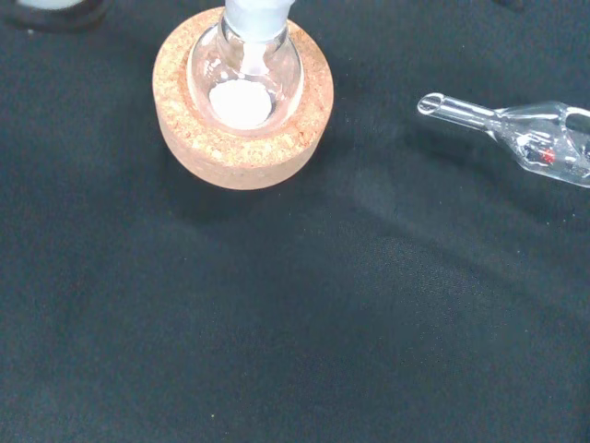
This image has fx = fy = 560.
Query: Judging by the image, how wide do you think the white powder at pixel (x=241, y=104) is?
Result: 2.3 cm.
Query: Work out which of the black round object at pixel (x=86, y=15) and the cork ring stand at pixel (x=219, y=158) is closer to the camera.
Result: The cork ring stand.
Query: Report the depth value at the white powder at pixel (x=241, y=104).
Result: 24.0 cm.
